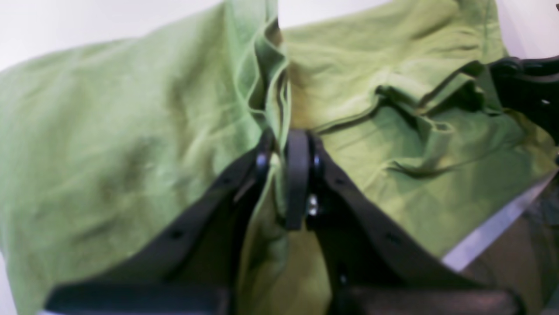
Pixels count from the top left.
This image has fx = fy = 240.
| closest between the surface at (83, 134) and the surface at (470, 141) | The surface at (83, 134). |
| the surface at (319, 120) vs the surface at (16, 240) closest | The surface at (16, 240). |
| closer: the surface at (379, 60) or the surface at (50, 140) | The surface at (50, 140). |
